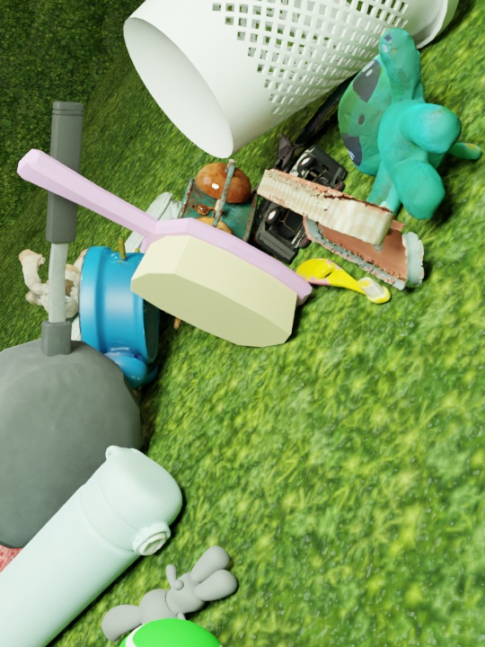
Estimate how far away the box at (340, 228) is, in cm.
55.7
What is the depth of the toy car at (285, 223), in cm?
67.0
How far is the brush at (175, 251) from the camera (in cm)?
58.2
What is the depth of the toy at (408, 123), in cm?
55.3
